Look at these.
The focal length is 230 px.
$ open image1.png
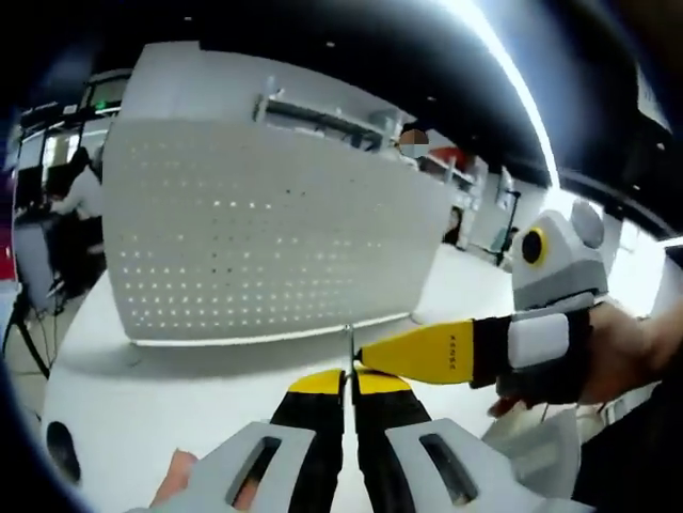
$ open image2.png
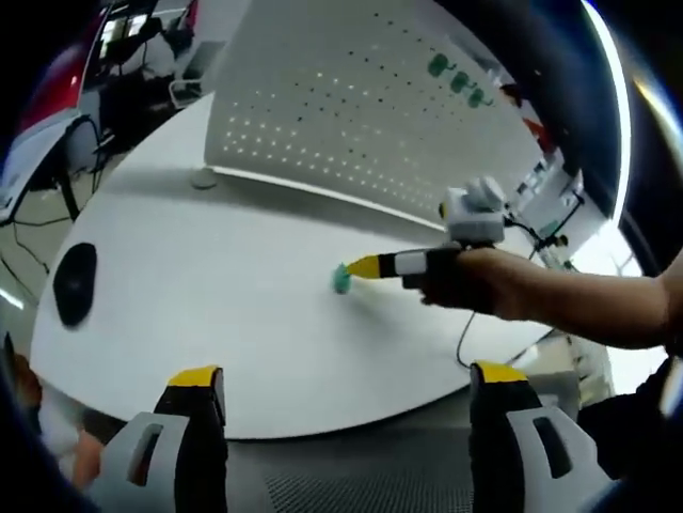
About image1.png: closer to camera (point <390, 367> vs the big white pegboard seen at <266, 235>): point <390, 367>
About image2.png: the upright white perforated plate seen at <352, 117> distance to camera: 30.8 cm
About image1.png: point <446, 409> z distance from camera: 31.7 cm
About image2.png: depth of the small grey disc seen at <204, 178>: 30.7 cm
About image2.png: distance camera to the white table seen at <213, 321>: 19.7 cm
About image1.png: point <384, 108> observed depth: 286.7 cm
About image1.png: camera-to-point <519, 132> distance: 242.3 cm
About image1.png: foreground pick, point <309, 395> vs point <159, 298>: point <309, 395>
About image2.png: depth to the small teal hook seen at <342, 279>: 29.6 cm
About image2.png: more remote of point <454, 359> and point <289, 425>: point <454, 359>
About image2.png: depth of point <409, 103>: 29.5 cm
